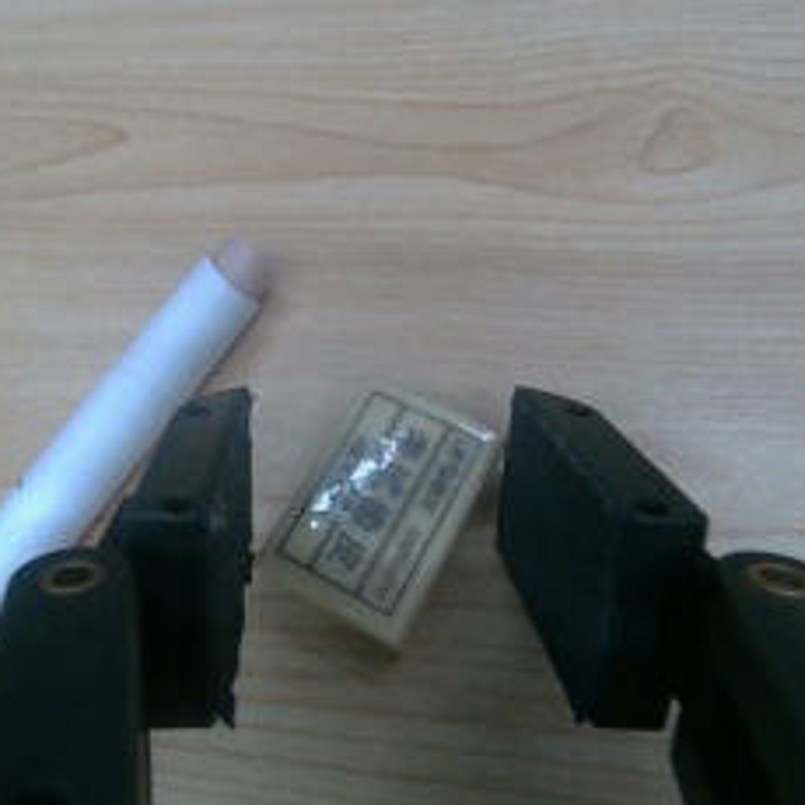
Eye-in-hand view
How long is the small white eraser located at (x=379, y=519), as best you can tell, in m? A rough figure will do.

The actual length of the small white eraser located at (x=379, y=519) is close to 0.03 metres.

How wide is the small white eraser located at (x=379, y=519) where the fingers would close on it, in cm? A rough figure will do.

The small white eraser located at (x=379, y=519) has a width of 2 centimetres.

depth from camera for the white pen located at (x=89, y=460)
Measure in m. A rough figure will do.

From the viewpoint of this photo, the white pen located at (x=89, y=460) is 0.12 metres away.

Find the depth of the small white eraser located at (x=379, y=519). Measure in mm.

From the viewpoint of this photo, the small white eraser located at (x=379, y=519) is 103 millimetres away.

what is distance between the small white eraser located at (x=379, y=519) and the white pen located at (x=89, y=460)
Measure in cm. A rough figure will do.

The 3D distance between the small white eraser located at (x=379, y=519) and the white pen located at (x=89, y=460) comes to 5 centimetres.

